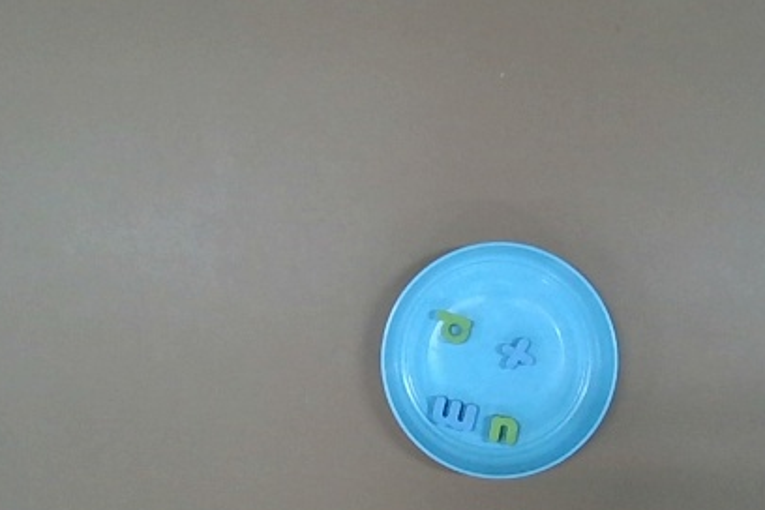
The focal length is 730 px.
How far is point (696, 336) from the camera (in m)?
0.641
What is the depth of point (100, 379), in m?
0.639
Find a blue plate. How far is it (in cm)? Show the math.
Position in the image: (501, 349)
Endpoints: (381, 360), (617, 360)
Apparent span = 617 - 381 = 236 px
Physical span ≈ 20.0 cm
Depth = focal length × physical span / apparent span = 730 × 20.0 / 236 = 61.9 cm
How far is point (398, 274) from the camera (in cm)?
64.0
